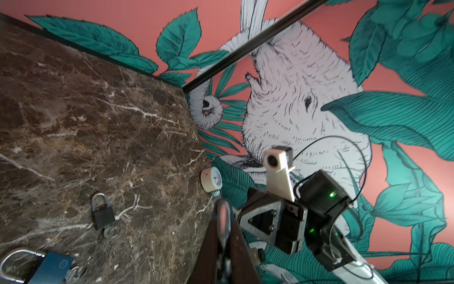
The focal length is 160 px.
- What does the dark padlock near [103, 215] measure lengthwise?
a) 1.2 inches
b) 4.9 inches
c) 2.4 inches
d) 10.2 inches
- c) 2.4 inches
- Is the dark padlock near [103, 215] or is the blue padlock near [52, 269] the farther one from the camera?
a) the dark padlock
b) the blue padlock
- a) the dark padlock
